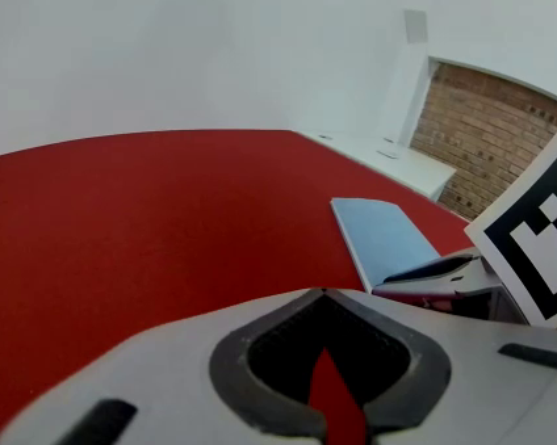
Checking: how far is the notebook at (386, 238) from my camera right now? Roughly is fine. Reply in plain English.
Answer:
10 inches or so.
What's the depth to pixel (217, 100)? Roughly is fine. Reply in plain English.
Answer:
Around 22 inches.
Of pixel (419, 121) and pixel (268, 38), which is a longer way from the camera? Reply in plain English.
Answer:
Pixel (419, 121) is more distant.
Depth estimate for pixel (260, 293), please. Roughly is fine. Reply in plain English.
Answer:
Estimated at 8 inches.
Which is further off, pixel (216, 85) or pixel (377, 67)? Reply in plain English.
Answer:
Pixel (377, 67), it's more distant.
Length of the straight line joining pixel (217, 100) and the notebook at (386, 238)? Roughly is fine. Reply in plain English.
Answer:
About 25 inches, straight-line.
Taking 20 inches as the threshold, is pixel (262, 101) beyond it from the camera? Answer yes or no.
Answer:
Yes
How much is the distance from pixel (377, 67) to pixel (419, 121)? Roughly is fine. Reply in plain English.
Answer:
Roughly 24 inches.
